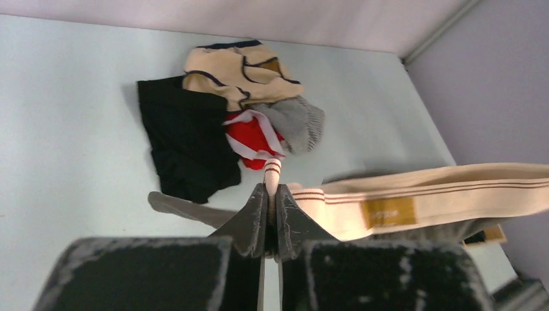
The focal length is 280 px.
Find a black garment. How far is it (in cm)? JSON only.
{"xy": [195, 158], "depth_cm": 45.0}
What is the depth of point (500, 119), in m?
0.743
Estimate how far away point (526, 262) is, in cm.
72.8
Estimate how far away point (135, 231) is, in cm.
39.7
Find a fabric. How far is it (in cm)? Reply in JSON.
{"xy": [235, 70], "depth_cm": 56.4}
